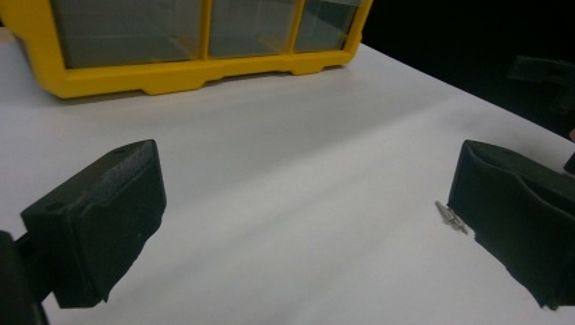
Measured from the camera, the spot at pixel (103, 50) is 23 centimetres away.
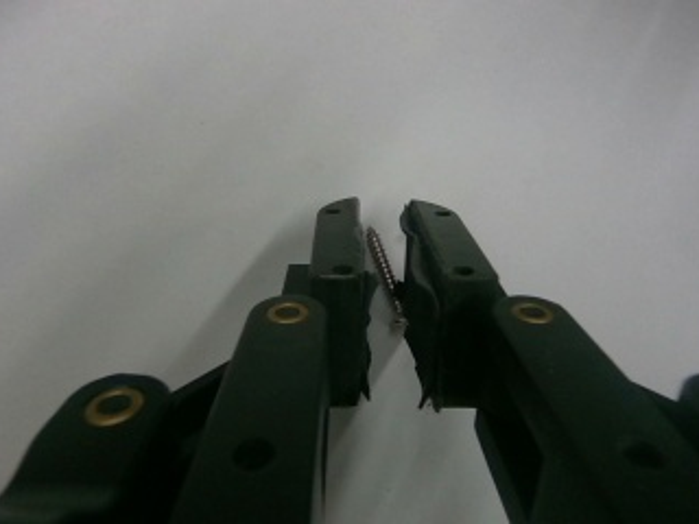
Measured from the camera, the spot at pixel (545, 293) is 12 centimetres away.
